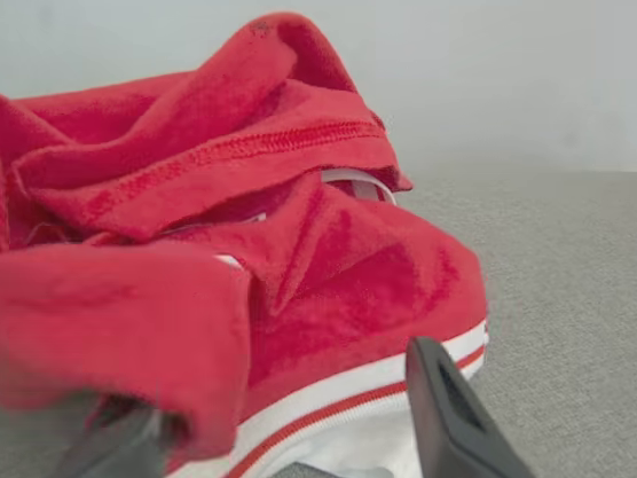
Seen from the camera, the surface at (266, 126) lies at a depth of 6.0 inches.
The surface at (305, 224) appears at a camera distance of 5.7 inches.
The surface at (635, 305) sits 10.4 inches from the camera.
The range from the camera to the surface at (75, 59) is 18.5 inches.
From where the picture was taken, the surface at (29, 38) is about 17.6 inches away.
